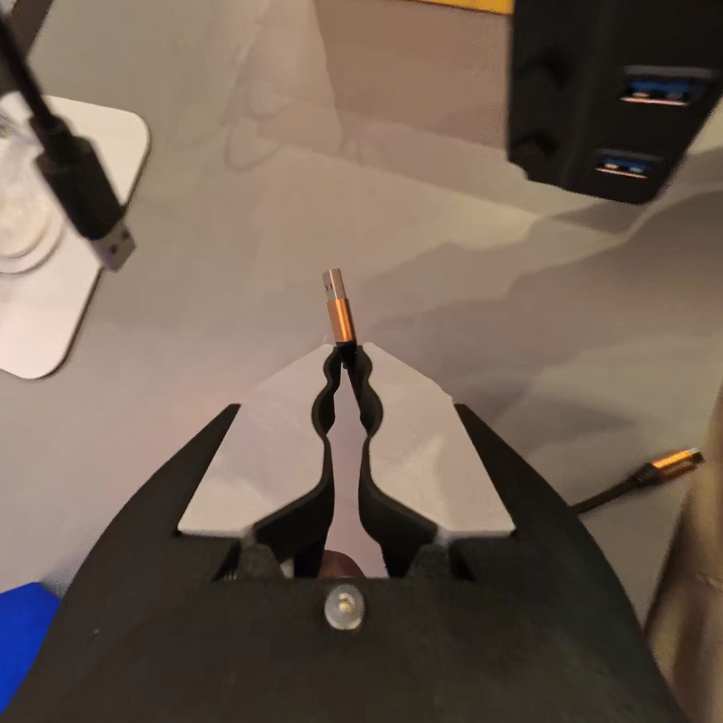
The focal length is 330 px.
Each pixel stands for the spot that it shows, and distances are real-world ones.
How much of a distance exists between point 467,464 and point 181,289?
243 mm

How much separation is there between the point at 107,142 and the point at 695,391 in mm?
441

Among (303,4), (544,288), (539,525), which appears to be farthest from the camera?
(303,4)

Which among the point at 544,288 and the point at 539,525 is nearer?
the point at 539,525

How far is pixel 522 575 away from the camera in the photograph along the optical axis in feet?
0.184

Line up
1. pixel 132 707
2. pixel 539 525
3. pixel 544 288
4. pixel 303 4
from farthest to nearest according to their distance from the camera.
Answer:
pixel 303 4, pixel 544 288, pixel 539 525, pixel 132 707

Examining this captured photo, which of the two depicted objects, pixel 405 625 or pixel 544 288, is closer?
pixel 405 625

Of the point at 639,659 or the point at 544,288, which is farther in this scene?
the point at 544,288

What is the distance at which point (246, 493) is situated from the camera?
0.067m

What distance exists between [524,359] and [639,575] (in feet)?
0.419

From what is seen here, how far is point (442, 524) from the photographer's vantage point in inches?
2.49

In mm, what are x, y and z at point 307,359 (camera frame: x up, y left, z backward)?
(0, 19, -114)

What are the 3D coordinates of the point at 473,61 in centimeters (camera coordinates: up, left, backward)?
(20.3, -7.5, -24.0)

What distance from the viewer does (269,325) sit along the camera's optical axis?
230 millimetres

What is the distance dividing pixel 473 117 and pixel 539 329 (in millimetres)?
150

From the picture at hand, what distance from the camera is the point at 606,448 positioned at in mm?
191

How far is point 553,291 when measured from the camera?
20.9cm

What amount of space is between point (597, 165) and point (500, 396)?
12.9 cm

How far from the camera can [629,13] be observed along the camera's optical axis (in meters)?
0.069

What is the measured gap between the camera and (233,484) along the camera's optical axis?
0.069 meters

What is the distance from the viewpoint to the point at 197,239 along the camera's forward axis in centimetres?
24.8

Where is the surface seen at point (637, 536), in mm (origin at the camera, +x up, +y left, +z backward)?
(-95, -148, -182)

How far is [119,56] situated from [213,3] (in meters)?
0.091
